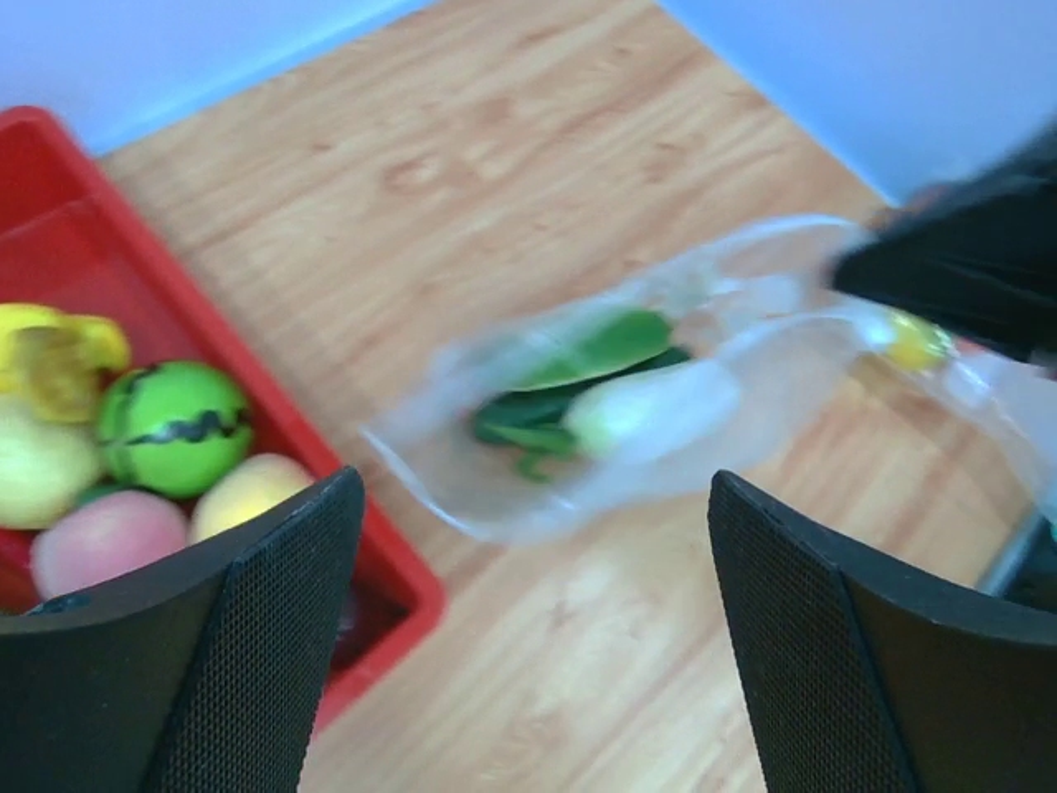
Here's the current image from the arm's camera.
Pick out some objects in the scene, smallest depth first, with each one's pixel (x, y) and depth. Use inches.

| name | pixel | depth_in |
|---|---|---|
| pink ball | [113, 536] | 13.1 |
| yellow toy | [52, 359] | 13.3 |
| pale yellow ball | [261, 483] | 14.1 |
| red plastic bin | [70, 240] | 18.5 |

